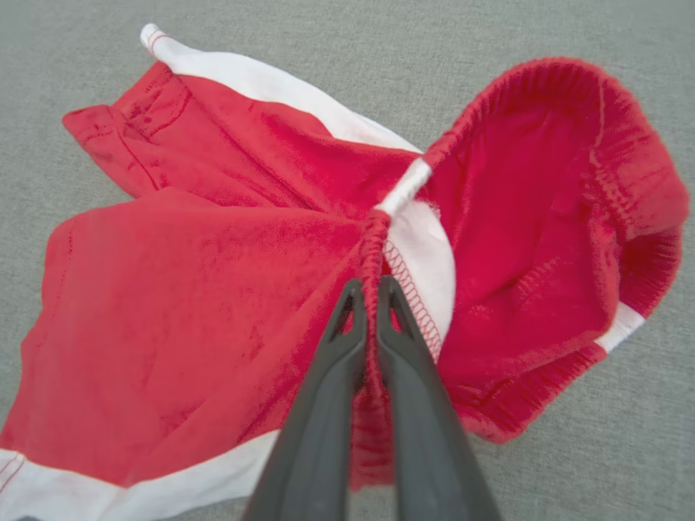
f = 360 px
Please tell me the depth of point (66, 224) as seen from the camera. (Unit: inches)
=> 8 inches
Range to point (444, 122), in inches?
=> 8 inches
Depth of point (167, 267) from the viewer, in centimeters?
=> 16 centimeters
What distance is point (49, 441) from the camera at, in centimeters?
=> 17 centimeters
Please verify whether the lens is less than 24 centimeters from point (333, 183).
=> yep
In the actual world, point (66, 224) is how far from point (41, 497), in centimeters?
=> 14 centimeters
